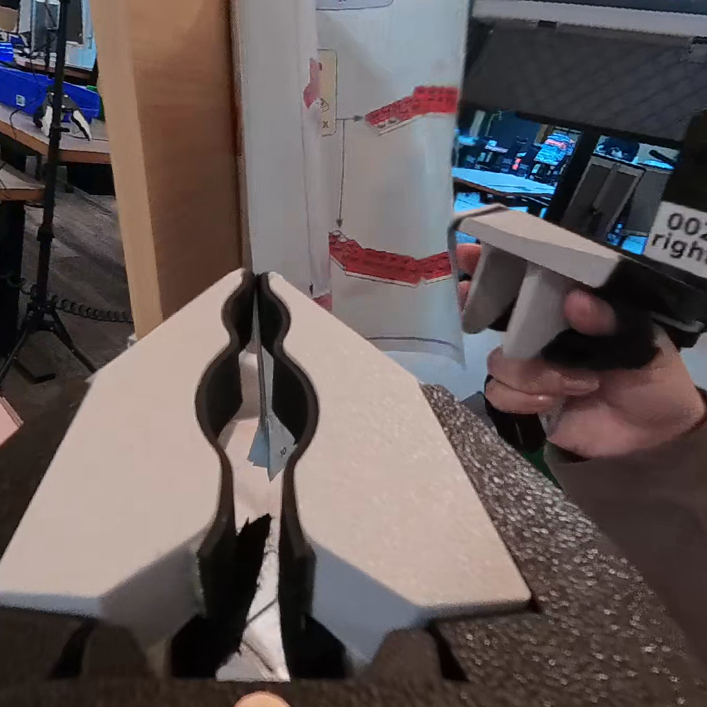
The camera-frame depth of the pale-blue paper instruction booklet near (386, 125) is 205 millimetres.
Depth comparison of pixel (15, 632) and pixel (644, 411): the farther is pixel (644, 411).
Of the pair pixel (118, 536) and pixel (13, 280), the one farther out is pixel (13, 280).
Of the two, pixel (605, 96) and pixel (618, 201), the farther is pixel (618, 201).
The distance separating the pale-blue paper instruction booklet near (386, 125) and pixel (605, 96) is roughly 407 millimetres.
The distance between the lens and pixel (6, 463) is 73 millimetres.
